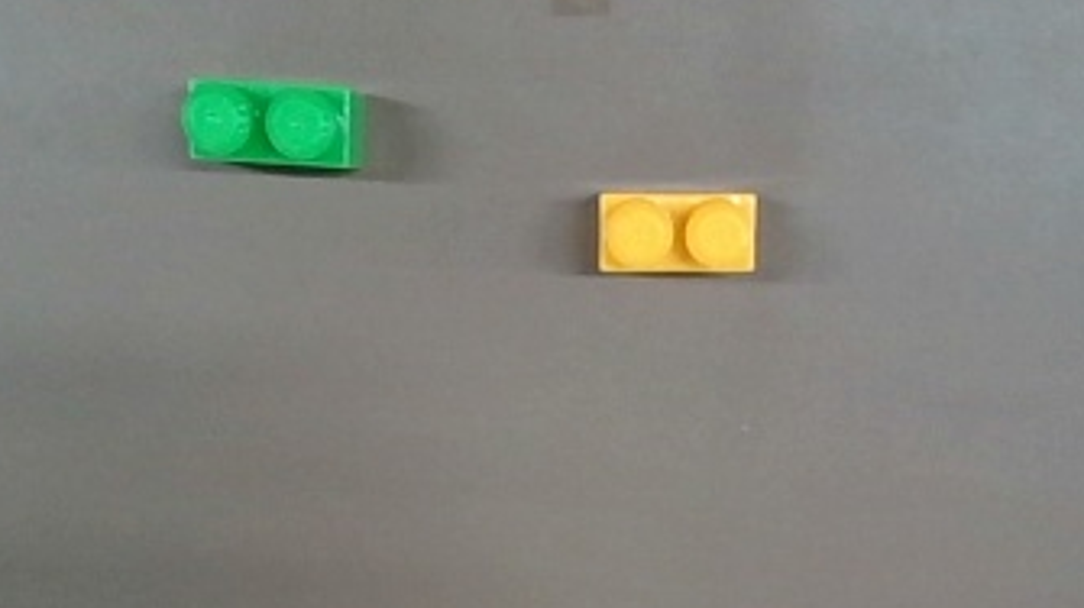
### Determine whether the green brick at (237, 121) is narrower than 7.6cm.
yes

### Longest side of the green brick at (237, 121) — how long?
6.8cm

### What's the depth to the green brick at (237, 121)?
48.4cm

